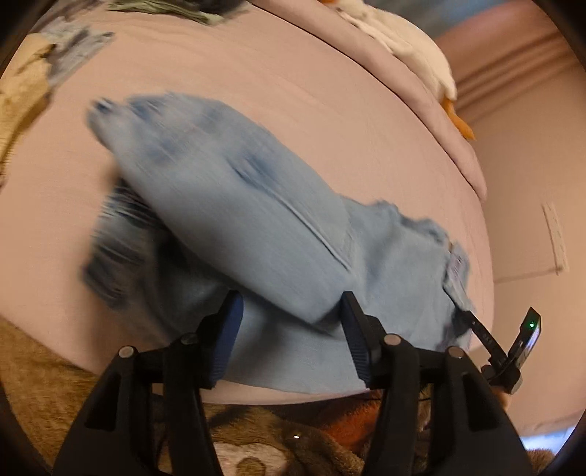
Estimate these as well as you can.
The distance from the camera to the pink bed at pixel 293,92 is 24.9 centimetres.
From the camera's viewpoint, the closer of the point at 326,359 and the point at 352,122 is the point at 326,359.
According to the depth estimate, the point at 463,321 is 28.0 centimetres from the camera.
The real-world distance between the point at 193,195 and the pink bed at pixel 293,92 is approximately 23.1 centimetres.
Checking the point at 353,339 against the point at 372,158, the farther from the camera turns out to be the point at 372,158.
